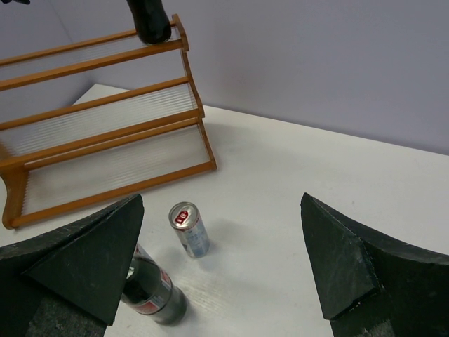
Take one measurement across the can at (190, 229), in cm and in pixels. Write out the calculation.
Real size: about 4.7 cm
Opposite edges: (177, 234), (203, 225)
Size in pixels = sqrt((203 - 177)^2 + (234 - 225)^2) = 28 px
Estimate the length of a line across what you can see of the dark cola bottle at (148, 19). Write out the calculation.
Real size: about 5.7 cm
Opposite edges: (135, 24), (166, 14)
Size in pixels = sqrt((166 - 135)^2 + (24 - 14)^2) = 33 px
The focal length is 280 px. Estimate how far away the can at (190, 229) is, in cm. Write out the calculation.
Distance from the camera = focal length * real size / size in pixels = 280 * 4.7 / 28 = 47.0 cm
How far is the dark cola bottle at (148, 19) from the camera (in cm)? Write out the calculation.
Distance from the camera = focal length * real size / size in pixels = 280 * 5.7 / 33 = 48.4 cm
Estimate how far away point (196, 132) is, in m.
0.772
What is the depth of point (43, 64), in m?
0.528
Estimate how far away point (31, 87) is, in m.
0.782
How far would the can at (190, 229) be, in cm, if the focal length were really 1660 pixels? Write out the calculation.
Distance from the camera = focal length * real size / size in pixels = 1660 * 4.7 / 28 = 278.6 cm
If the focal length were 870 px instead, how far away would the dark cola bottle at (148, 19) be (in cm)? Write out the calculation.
Distance from the camera = focal length * real size / size in pixels = 870 * 5.7 / 33 = 150.3 cm
